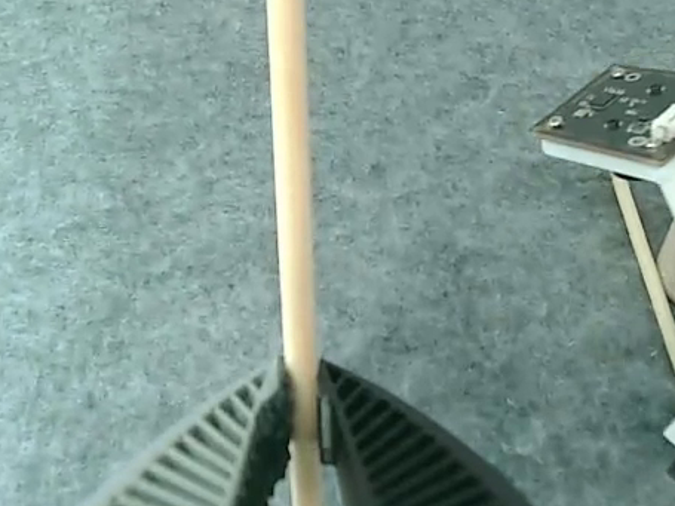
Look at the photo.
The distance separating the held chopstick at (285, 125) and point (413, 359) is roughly 15.2cm.
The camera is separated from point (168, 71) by 30.4cm.
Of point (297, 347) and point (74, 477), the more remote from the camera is point (74, 477).
